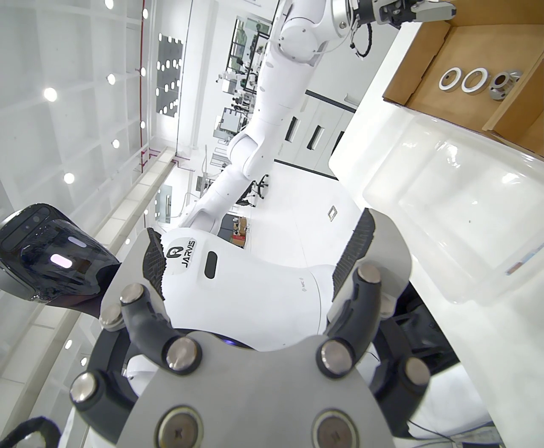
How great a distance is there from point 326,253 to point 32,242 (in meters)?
2.02

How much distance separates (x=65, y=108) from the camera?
10.759ft

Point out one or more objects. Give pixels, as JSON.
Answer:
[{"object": "clear plastic bin", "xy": [458, 204]}]

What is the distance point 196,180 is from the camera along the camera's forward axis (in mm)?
5894

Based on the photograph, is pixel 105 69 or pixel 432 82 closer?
pixel 432 82

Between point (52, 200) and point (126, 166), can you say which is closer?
point (52, 200)

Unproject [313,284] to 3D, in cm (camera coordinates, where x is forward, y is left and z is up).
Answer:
(50.4, -13.2, -16.9)

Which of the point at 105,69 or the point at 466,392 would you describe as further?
the point at 105,69

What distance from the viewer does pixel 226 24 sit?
4.16m

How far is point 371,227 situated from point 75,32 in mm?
5215

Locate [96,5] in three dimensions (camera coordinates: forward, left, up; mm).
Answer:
(3187, 2842, 3727)

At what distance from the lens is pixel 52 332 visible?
9.977ft

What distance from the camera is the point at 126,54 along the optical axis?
4207 millimetres

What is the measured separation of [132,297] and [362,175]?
28.48 inches

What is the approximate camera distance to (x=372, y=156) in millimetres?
630

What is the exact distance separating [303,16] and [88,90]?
5002mm

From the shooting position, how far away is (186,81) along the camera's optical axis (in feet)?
15.86

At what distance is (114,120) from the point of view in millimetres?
4397
